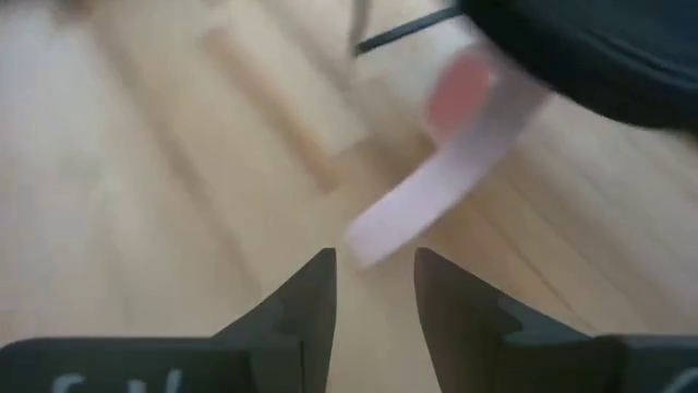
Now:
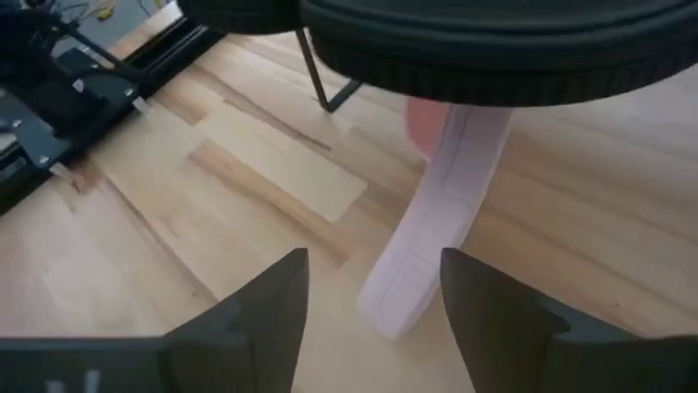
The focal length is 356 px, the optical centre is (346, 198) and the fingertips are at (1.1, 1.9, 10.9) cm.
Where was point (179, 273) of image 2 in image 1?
[166, 146]
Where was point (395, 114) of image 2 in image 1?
[418, 79]
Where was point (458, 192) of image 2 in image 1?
[454, 175]
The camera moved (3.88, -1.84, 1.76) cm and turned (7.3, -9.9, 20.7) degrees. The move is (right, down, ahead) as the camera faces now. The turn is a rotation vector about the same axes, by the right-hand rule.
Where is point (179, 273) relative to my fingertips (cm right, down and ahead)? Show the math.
Same point in image 1: (166, 146)
Lens distortion: small
With the camera's turn undone = (166, 146) rotated by (-7.3, 9.9, -20.7) degrees = (238, 245)
Parallax in x = 238 − 179 = 59 px
Pixels from centre = 238 − 346 = -108 px
Depth = (focal length × move right − pixels from centre × move ahead) / parallax = (356 × 3.88 − (-108) × 1.76) / 59 = (1381.28 − (-190.08)) / 59 = 1571.36 / 59 = 26.6 cm
Right of the camera = (x − centre x) × depth / focal length = (179 − 346) × 26.6 / 356 = -12.5 cm
Down from the camera = (y − centre y) × depth / focal length = (273 − 198) × 26.6 / 356 = 5.6 cm
From the fingertips = (right, down, depth) − fingertips = (-12.5, 5.6, 26.6) − (1.1, 1.9, 10.9) = (-13.6, 3.7, 15.7) cm
Would closing now pinch that exact spot? no
